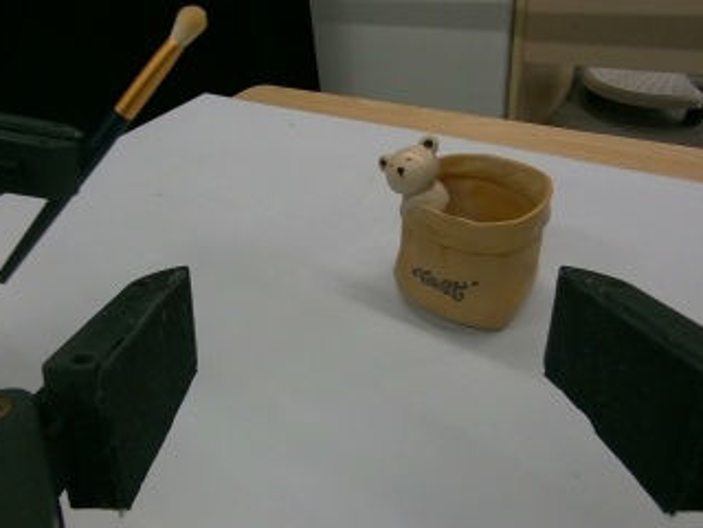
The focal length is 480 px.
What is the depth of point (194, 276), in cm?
35.8
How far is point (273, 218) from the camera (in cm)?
40.1
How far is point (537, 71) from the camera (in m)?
1.484
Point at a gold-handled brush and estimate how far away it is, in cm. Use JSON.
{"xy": [187, 27], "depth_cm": 16.9}
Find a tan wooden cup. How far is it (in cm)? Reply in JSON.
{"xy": [466, 265], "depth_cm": 24.5}
